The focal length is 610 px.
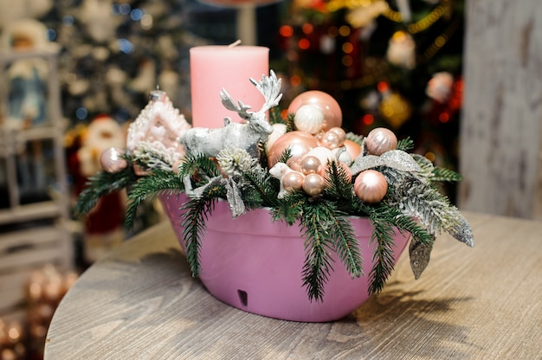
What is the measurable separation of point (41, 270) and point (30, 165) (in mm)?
404

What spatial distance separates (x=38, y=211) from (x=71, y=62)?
713mm

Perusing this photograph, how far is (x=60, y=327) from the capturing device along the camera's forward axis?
788 millimetres

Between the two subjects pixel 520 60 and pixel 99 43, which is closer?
pixel 520 60

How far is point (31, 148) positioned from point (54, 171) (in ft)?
0.43

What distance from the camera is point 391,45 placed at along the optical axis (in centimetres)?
232

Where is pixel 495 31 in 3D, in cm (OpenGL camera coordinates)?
(69, 46, -187)

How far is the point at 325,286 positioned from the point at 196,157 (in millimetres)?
234

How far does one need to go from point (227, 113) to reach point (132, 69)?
6.62ft

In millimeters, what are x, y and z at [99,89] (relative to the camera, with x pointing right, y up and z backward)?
(-760, 400, -2693)

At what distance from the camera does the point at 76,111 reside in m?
2.68

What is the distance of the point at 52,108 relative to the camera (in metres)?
2.33

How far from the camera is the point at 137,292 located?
0.90m

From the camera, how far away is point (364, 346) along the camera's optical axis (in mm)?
738

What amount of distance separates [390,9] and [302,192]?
184 cm

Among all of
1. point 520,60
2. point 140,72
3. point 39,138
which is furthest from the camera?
point 140,72

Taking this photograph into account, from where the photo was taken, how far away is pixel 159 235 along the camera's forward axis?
1146mm

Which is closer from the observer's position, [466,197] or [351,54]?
[466,197]

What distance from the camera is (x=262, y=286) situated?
806mm

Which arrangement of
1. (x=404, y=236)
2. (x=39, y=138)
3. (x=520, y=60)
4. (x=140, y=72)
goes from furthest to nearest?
(x=140, y=72) > (x=39, y=138) > (x=520, y=60) > (x=404, y=236)

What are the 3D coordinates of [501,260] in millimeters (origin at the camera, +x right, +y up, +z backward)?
(379, -133, -1001)

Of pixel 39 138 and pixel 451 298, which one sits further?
pixel 39 138

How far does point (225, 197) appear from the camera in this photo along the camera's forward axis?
0.78m
